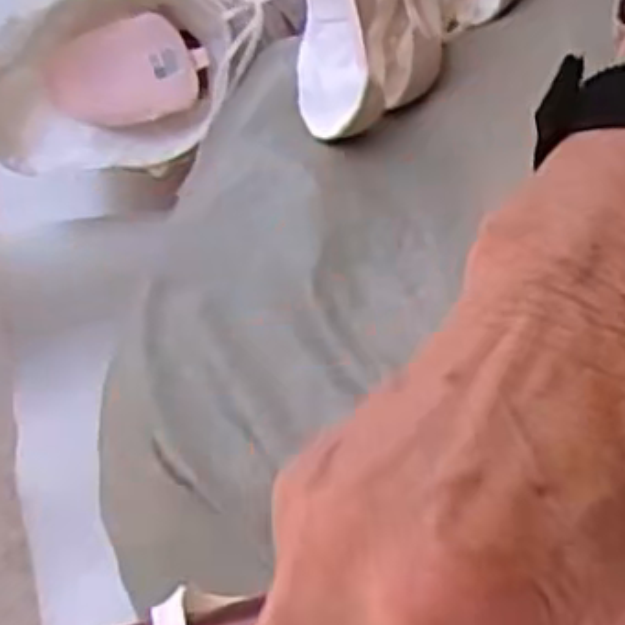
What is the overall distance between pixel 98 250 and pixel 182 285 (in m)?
0.234

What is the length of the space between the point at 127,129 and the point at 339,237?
309 mm

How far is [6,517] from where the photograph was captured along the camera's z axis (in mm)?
885

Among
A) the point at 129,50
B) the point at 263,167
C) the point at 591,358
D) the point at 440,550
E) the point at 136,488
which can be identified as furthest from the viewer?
the point at 129,50

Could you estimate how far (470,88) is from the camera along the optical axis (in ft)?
2.488

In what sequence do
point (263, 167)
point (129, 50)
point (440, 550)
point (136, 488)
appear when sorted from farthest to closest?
1. point (129, 50)
2. point (263, 167)
3. point (136, 488)
4. point (440, 550)

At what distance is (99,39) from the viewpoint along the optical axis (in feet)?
3.025

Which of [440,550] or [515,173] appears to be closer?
[440,550]

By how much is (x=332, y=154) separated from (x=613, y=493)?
60.1cm

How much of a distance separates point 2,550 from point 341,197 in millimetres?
373

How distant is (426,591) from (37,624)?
700mm

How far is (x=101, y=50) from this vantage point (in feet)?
3.030

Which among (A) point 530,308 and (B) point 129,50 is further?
(B) point 129,50

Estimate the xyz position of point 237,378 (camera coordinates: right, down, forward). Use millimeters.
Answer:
(-42, 38, 661)

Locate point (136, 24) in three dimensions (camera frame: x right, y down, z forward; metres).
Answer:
(-0.141, -0.235, 0.931)

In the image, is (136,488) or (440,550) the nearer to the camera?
(440,550)

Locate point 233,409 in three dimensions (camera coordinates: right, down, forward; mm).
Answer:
(-43, 55, 651)

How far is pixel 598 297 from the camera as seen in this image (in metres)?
0.218

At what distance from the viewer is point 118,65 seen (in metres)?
0.932

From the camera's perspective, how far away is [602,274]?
0.721 feet

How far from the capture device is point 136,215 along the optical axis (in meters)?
0.986

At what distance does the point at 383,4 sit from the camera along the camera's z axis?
2.595ft

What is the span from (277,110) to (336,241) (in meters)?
0.179
